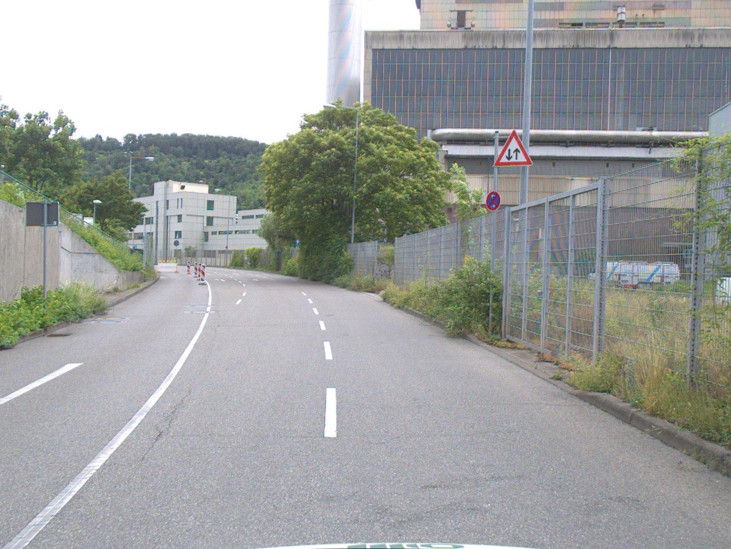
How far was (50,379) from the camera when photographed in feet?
33.0

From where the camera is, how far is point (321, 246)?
54954mm

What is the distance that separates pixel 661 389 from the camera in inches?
307

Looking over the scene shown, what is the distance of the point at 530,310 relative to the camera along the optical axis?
542 inches

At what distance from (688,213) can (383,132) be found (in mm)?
44805

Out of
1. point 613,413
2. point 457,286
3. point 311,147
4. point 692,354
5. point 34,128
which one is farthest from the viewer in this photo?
point 311,147

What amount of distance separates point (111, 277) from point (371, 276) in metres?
13.7

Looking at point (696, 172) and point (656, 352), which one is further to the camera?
point (656, 352)

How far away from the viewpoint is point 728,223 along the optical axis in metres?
6.56

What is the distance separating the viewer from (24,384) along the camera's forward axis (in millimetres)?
9704

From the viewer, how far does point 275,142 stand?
2295 inches

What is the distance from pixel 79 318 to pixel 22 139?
72.4ft

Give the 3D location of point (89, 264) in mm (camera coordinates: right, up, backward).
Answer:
(-12277, 435, -32888)

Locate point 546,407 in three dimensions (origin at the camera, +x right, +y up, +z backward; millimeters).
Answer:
(2072, -1449, -8470)

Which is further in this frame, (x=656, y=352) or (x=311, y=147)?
(x=311, y=147)

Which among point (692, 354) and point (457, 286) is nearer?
point (692, 354)

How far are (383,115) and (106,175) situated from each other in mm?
22013

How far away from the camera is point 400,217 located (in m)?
57.7

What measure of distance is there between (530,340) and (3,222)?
13334 mm

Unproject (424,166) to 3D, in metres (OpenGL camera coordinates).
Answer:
(4.25, 7.39, -52.83)

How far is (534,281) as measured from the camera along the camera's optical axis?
1351 centimetres

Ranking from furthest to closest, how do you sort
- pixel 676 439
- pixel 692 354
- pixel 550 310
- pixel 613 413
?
pixel 550 310 > pixel 613 413 > pixel 692 354 > pixel 676 439

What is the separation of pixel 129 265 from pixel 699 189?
36.0 meters
